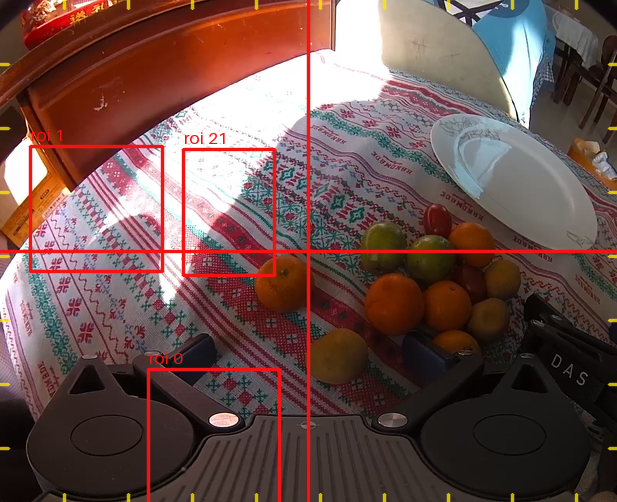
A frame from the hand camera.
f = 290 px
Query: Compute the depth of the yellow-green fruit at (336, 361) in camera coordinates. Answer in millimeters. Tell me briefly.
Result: The depth is 128 mm.
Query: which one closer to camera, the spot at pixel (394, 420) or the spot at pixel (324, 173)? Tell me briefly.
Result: Pretty sure it's the spot at pixel (394, 420).
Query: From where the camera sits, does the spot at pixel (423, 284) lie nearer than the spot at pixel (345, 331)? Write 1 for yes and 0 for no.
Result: 0
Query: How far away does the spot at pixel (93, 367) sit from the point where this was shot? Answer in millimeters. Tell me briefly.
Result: 73 mm.
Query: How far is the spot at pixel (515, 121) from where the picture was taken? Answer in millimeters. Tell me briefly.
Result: That's 284 mm.
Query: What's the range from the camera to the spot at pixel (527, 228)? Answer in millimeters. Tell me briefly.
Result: 178 mm.
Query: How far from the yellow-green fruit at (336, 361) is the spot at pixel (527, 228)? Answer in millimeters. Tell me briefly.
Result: Close to 182 mm.
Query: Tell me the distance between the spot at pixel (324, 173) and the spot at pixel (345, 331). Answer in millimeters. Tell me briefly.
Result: Close to 134 mm.
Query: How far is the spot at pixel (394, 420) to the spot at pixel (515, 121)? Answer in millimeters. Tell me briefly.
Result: About 418 mm, straight-line.
